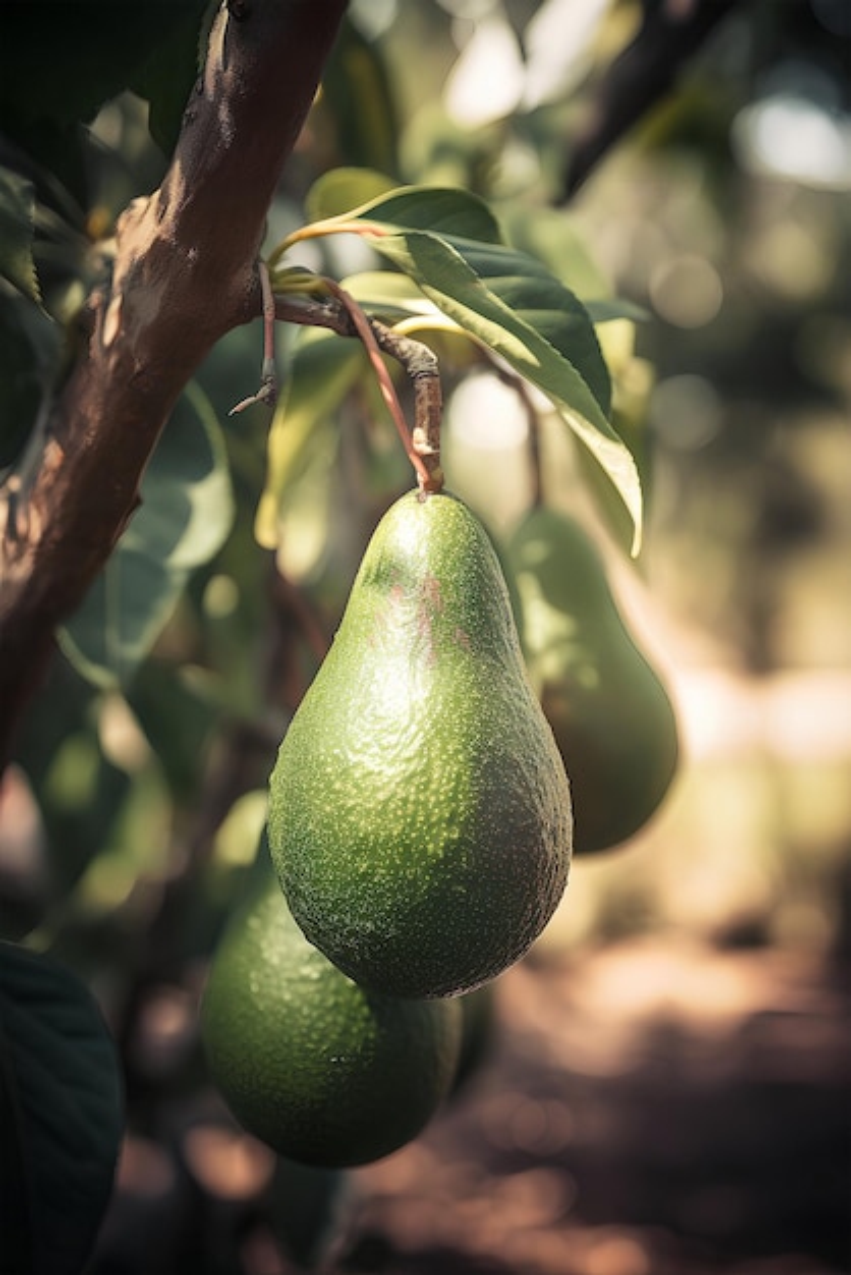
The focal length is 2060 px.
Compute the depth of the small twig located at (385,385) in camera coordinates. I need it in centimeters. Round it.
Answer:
47cm
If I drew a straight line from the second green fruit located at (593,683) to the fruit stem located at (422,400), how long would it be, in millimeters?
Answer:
196mm
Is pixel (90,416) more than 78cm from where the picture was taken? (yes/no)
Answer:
no
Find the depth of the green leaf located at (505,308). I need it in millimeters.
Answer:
474mm
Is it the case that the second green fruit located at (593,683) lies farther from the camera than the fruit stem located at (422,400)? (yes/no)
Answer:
yes
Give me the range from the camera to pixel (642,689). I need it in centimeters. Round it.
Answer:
64cm
